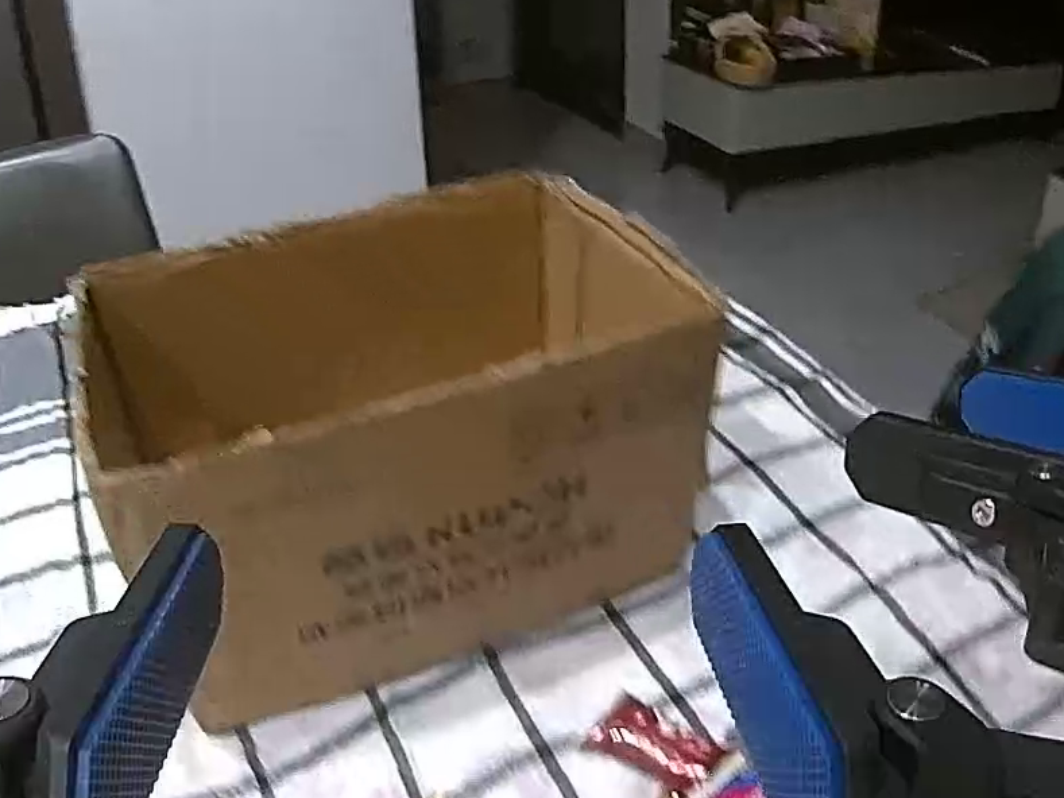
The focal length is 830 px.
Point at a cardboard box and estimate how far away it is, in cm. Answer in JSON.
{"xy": [432, 418], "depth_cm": 25.7}
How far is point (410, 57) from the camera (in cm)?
144.4
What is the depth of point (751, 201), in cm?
243.3
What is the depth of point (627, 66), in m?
2.773
